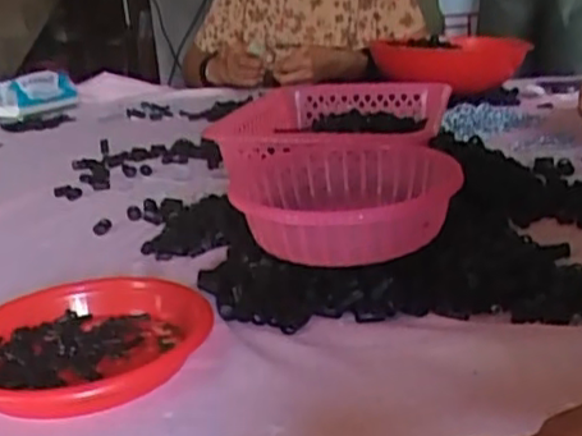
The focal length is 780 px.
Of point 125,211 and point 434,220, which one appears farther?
point 125,211

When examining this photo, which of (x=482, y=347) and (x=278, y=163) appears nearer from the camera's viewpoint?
(x=482, y=347)

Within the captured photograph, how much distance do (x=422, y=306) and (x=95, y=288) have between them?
228 millimetres

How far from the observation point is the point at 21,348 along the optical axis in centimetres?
50.2

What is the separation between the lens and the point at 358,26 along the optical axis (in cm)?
139.9

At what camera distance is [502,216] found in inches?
26.01

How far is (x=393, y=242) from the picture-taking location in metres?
0.522

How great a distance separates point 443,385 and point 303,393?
7.6cm

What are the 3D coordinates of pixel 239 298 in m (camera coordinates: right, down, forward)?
(-0.035, 0.055, 0.530)

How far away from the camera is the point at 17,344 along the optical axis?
0.505 meters

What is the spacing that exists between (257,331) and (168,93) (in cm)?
92.8

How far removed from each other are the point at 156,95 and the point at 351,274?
37.03 inches

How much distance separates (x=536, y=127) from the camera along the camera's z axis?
947 mm

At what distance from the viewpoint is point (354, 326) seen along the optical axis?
1.652ft

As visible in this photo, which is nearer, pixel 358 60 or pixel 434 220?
pixel 434 220

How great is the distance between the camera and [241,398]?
42.8 cm

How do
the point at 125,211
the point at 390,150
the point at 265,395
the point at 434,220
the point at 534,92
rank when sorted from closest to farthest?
the point at 265,395 → the point at 434,220 → the point at 390,150 → the point at 125,211 → the point at 534,92

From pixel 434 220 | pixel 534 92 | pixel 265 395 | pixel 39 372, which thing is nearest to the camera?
pixel 265 395

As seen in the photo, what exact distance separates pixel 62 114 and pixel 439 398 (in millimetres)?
1080

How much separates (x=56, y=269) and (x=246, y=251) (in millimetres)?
169

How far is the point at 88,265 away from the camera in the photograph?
65.4cm

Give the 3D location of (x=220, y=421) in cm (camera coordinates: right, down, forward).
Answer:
(-3.7, 10.8, 41.2)

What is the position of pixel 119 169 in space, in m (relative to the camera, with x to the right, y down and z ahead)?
(-0.203, -0.058, 0.916)
